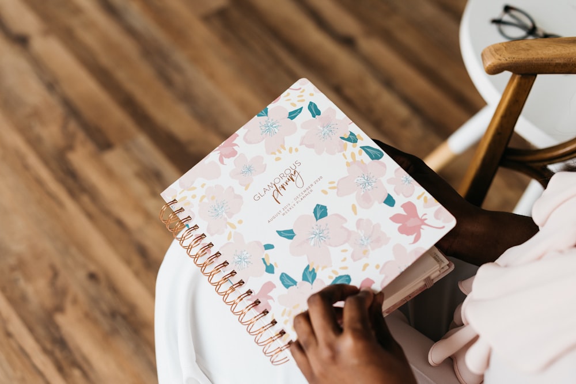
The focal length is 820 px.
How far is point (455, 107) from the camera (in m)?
1.534
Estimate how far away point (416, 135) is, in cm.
149.3
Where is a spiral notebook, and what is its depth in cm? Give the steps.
Location: (303, 217)
Edge pixels: (162, 208), (453, 226)
Apparent size = √((453 - 162)² + (226 - 208)²) = 292 px
Physical size ≈ 27.3 cm
Depth = focal length · physical size / apparent size = 820 · 27.3 / 292 = 76.7 cm
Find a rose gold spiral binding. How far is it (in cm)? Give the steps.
Location: (220, 282)
Edge pixels: (163, 205), (285, 361)
Apparent size = √((285 - 163)² + (361 - 205)²) = 198 px
Physical size ≈ 19.0 cm
Depth = focal length · physical size / apparent size = 820 · 19.0 / 198 = 78.7 cm
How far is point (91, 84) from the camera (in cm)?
151.0
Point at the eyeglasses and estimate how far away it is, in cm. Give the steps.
Location: (518, 25)
Edge pixels: (493, 18), (559, 37)
Apparent size = √((559 - 493)² + (37 - 18)²) = 69 px
Physical size ≈ 9.7 cm
Depth = focal length · physical size / apparent size = 820 · 9.7 / 69 = 115.3 cm
